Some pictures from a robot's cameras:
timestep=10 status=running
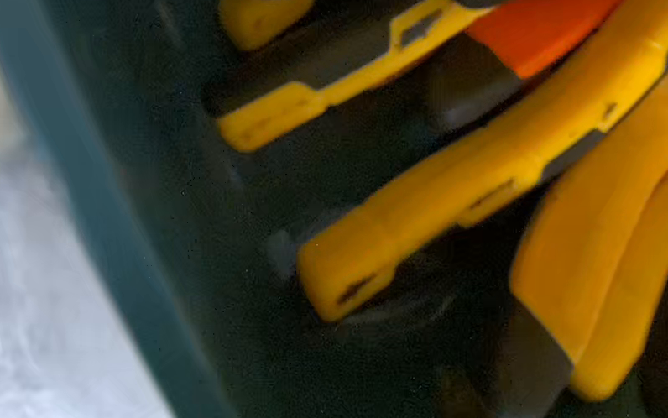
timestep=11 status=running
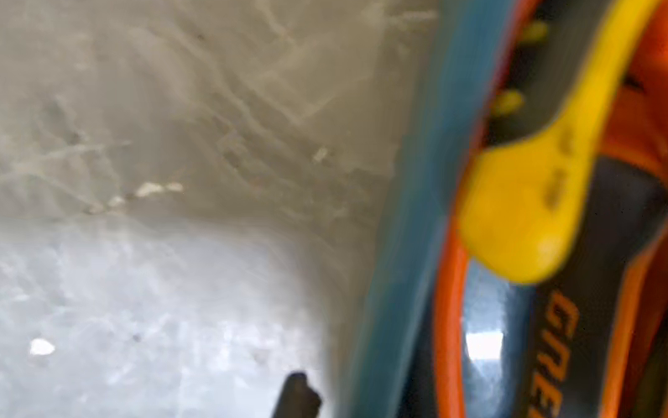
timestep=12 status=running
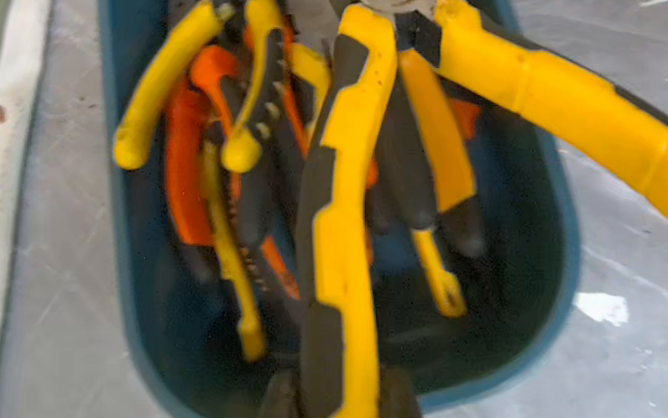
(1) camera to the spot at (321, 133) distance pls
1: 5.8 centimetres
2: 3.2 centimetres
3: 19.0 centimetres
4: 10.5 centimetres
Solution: 4
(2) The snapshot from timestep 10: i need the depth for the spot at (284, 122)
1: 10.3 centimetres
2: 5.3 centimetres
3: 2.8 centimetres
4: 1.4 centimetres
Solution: 1
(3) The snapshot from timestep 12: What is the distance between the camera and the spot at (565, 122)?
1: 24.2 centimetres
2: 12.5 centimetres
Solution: 2
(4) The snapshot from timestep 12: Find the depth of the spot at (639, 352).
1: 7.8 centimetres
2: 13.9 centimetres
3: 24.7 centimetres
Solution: 3
